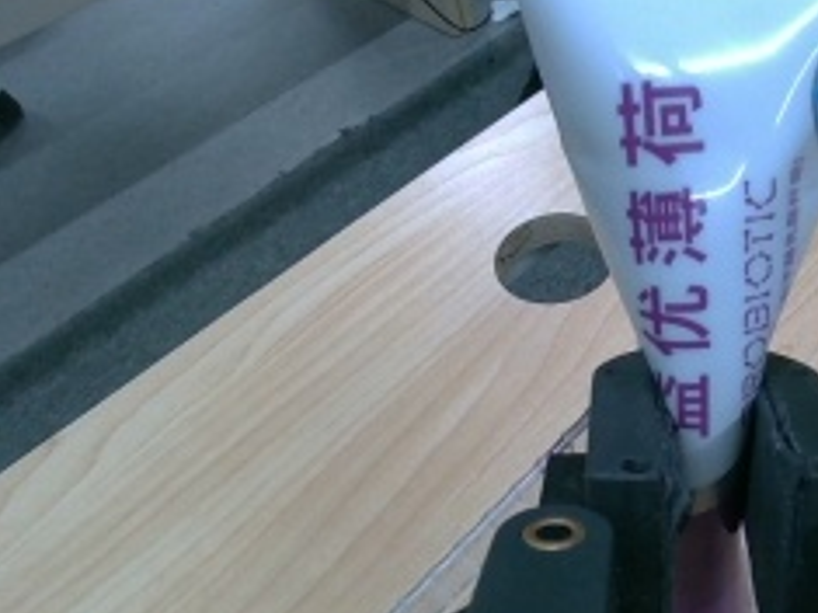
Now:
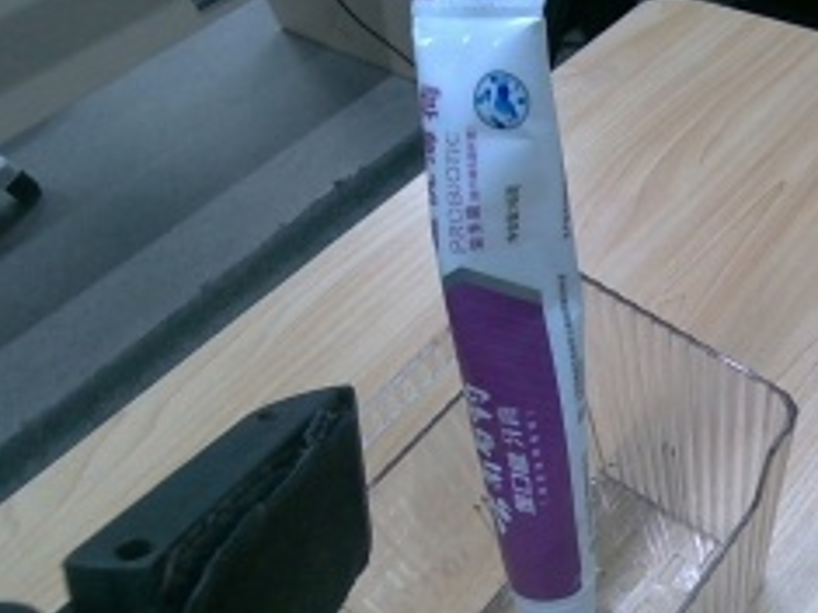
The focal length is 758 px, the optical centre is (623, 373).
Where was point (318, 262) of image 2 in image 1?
[321, 256]
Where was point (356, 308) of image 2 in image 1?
[366, 322]
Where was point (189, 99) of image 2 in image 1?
[190, 26]
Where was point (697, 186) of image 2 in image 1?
hidden
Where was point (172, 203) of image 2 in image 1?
[164, 139]
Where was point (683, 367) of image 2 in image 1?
out of view
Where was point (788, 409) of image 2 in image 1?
out of view
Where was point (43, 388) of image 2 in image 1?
[13, 330]
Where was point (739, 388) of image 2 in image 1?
out of view
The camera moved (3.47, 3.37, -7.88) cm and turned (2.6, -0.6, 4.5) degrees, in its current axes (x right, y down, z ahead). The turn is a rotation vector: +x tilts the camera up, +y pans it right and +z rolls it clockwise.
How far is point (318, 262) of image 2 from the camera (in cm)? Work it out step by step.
Same point in image 1: (321, 256)
Lens distortion: small
Corrected for the turn = (321, 256) rotated by (-2.6, 0.6, -4.5) degrees = (325, 315)
Parallax in y = 315 - 262 = 53 px
Pixels from centre = 315 - 373 = -58 px
Depth = (focal length * move down - pixels from centre * move ahead) / parallax = (758 * 3.37 - (-58) * (-7.88)) / 53 = (2554.46 - 457.04) / 53 = 2097.42 / 53 = 39.6 cm
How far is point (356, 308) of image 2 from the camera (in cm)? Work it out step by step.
Same point in image 1: (366, 322)
Lens distortion: small
Corrected for the turn = (366, 322) rotated by (-2.6, 0.6, -4.5) degrees = (373, 376)
Parallax in y = 376 - 308 = 68 px
Pixels from centre = 376 - 373 = 3 px
Depth = (focal length * move down - pixels from centre * move ahead) / parallax = (758 * 3.37 - 3 * (-7.88)) / 68 = (2554.46 - (-23.64)) / 68 = 2578.1 / 68 = 37.9 cm
